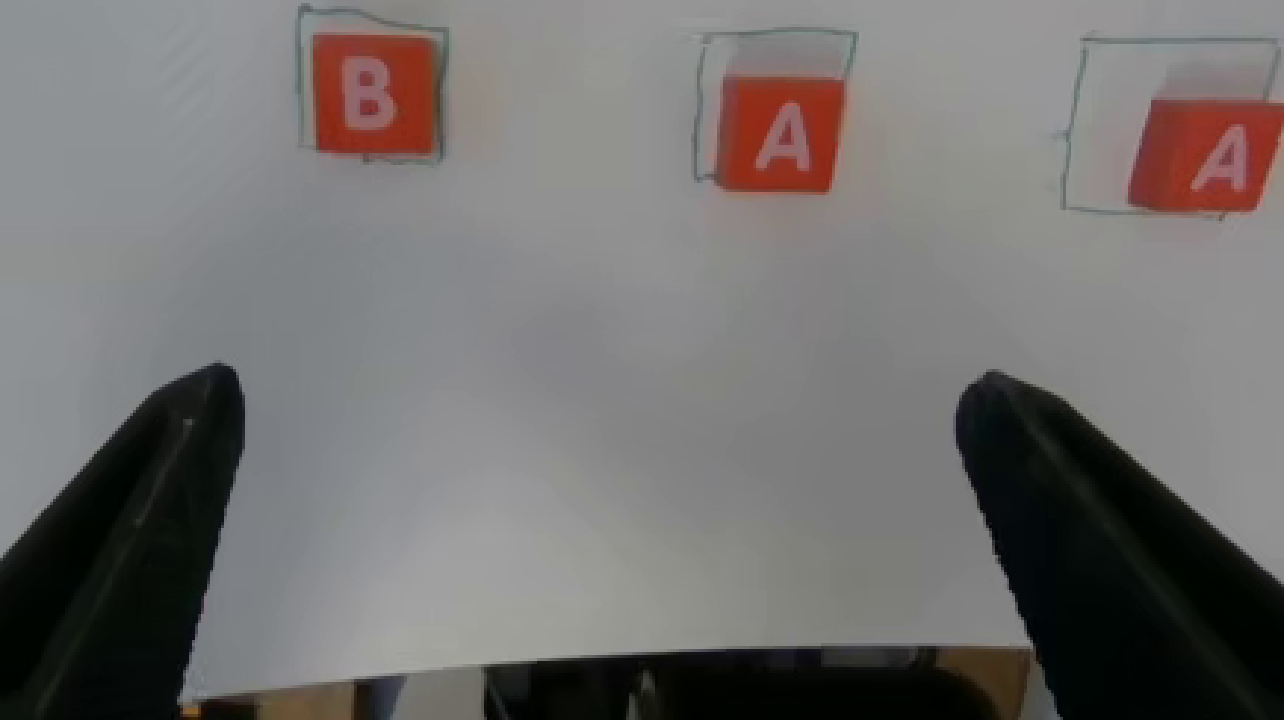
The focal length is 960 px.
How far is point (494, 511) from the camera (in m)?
0.31
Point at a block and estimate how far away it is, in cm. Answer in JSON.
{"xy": [1208, 140], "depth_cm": 25.9}
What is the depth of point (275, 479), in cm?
30.5
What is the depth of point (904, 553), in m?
0.33
